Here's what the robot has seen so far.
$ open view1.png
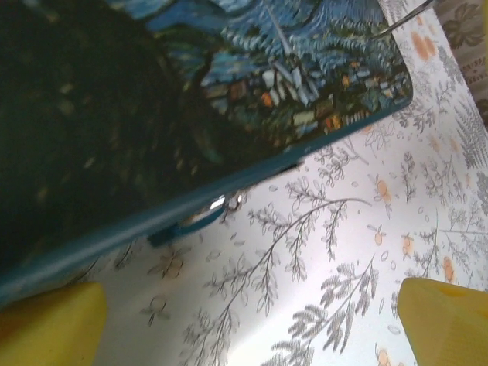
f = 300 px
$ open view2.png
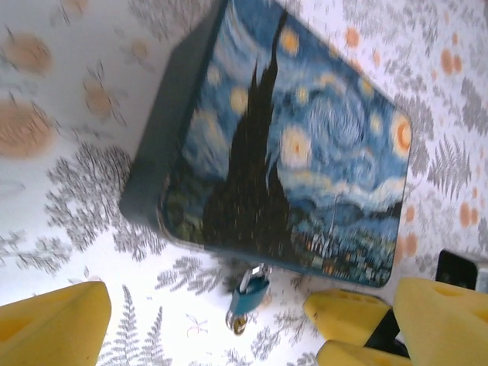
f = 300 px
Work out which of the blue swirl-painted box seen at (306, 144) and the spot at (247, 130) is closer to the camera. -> the spot at (247, 130)
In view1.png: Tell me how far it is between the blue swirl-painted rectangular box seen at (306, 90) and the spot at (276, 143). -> 2.0 cm
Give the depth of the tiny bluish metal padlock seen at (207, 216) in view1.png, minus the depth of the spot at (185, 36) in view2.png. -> -10.1 cm
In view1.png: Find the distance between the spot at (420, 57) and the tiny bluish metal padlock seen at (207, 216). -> 38.1 cm
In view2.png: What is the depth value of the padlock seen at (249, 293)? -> 19.4 cm
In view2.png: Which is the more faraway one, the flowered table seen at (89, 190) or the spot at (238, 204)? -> the flowered table seen at (89, 190)
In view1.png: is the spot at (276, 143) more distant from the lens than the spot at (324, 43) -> no
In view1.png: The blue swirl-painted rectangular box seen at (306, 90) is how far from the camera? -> 7.4 cm
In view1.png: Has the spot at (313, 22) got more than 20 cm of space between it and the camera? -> no
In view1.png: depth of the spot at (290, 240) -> 16.0 cm
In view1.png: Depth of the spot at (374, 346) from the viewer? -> 17.8 cm
